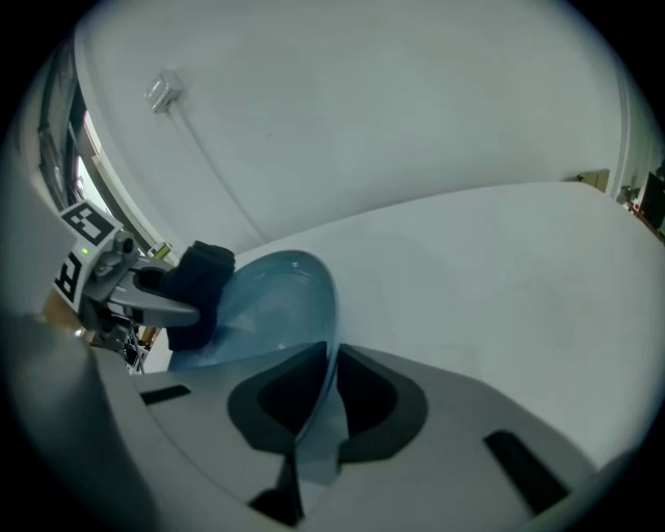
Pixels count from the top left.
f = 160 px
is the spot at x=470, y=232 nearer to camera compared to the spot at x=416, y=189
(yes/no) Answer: yes
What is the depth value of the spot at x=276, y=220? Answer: Around 39.4 cm.
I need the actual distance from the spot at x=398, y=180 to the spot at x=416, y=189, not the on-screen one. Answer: That's roughly 4.8 cm.
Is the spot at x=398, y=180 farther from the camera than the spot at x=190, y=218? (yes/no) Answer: no
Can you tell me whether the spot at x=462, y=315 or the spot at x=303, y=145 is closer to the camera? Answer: The spot at x=462, y=315 is the nearer one.
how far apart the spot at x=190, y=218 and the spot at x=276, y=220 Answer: About 30.5 cm, straight-line.
